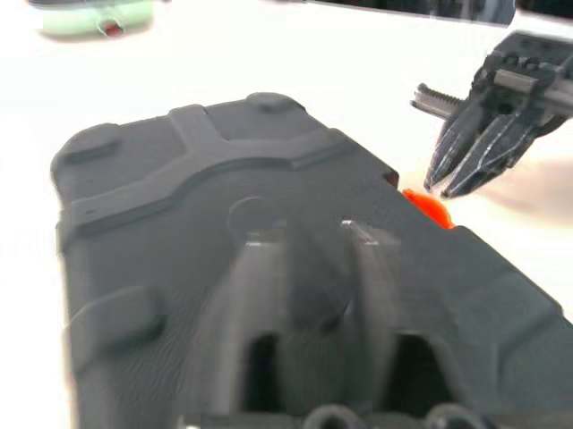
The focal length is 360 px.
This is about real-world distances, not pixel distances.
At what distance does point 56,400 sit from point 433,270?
0.480ft

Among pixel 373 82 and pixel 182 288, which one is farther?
pixel 373 82

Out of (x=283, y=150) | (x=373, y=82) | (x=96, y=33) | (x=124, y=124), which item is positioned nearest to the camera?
(x=283, y=150)

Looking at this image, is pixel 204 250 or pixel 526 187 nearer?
pixel 204 250

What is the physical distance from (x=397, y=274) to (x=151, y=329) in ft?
0.226

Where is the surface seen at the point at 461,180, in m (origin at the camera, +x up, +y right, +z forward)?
(0.019, 0.091, 0.181)

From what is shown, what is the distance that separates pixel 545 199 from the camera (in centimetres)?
23.8

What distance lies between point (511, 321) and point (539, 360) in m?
0.010

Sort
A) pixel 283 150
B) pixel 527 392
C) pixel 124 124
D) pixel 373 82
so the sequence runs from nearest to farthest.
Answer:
1. pixel 527 392
2. pixel 283 150
3. pixel 124 124
4. pixel 373 82

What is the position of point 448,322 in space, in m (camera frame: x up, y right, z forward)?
(-0.028, 0.043, 0.092)

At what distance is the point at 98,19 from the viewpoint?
0.445 m

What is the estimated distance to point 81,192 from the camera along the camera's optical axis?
0.173 meters

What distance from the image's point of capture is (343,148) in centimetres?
16.7

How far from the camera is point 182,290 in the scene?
0.365 feet

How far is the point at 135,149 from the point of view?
20.1cm

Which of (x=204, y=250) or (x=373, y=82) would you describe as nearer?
(x=204, y=250)

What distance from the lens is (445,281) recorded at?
0.098 meters

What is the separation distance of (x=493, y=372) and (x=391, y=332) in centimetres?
3.9

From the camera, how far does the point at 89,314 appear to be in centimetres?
10.7

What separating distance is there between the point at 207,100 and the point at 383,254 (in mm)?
282

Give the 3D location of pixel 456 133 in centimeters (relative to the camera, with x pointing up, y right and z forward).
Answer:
(4.4, 9.1, 18.7)

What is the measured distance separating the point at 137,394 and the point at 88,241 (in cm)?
8.2

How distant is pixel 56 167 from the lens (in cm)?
19.4
